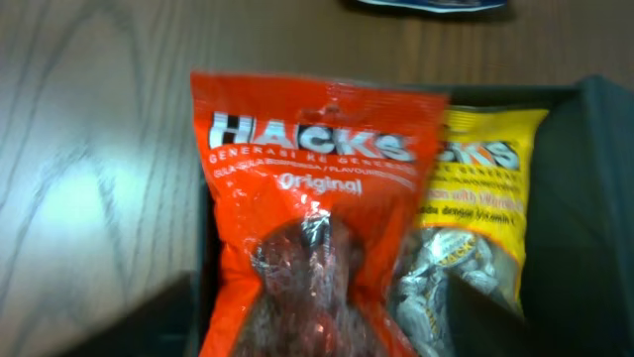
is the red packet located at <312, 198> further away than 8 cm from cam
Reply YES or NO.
YES.
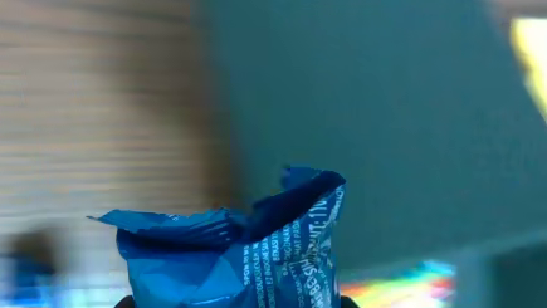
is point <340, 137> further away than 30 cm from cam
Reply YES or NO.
NO.
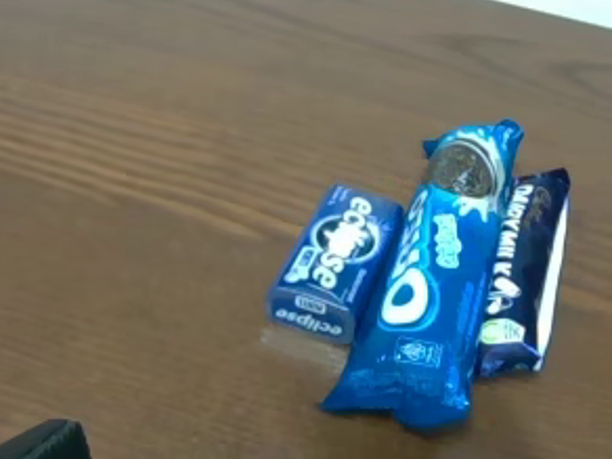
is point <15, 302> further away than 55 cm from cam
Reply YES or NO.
NO.
